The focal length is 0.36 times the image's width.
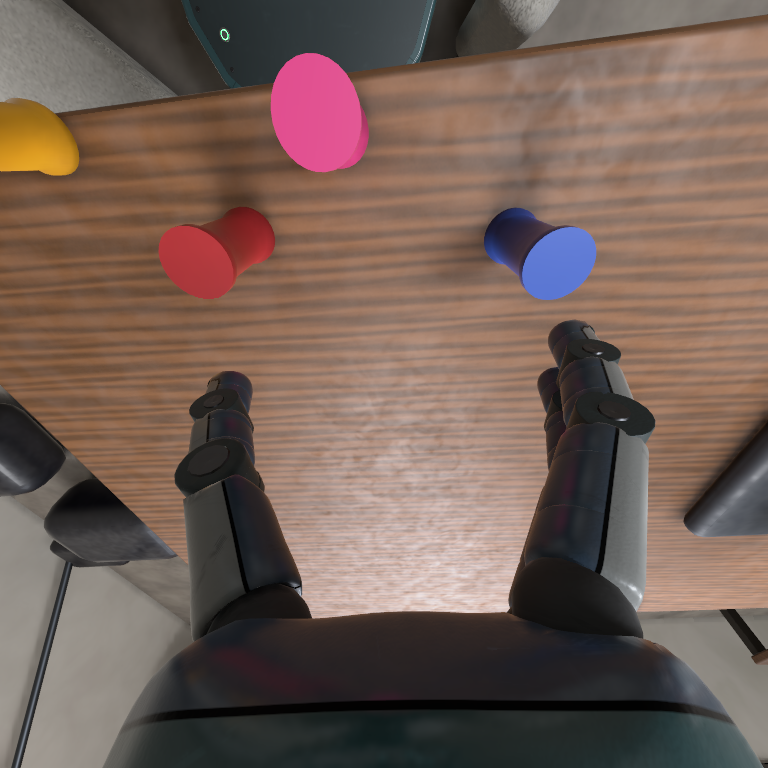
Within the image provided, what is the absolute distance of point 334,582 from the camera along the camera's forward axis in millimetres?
965

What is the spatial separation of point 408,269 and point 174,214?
0.286 m

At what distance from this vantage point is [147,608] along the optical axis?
116.52 inches

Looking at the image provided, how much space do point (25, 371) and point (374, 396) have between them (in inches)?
22.17

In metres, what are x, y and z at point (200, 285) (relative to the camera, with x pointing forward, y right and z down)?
(0.280, -0.168, -0.090)

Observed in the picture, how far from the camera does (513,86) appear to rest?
0.296 metres

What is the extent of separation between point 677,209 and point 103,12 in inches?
53.59

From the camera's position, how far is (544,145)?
1.058 feet

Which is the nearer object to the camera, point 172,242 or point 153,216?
point 172,242

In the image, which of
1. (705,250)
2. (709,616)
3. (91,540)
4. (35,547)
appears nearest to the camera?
(705,250)

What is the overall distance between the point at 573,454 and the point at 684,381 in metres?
0.638

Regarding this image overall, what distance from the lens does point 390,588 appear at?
99.2 centimetres

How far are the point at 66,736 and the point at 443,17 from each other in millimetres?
4509

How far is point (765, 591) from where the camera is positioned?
1008 mm

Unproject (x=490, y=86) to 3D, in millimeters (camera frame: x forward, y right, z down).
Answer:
(296, 103, -288)

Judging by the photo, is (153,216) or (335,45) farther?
(335,45)

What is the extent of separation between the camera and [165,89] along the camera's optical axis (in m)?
0.808

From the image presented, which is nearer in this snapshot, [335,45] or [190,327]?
[190,327]

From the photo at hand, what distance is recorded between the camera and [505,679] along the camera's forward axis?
1.22 inches

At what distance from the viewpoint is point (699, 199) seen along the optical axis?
0.352 metres

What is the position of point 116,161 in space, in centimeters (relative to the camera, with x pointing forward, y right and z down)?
(33.0, -28.9, -24.1)

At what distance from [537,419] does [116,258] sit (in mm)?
679

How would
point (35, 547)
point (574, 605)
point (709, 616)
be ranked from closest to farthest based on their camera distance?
1. point (574, 605)
2. point (35, 547)
3. point (709, 616)
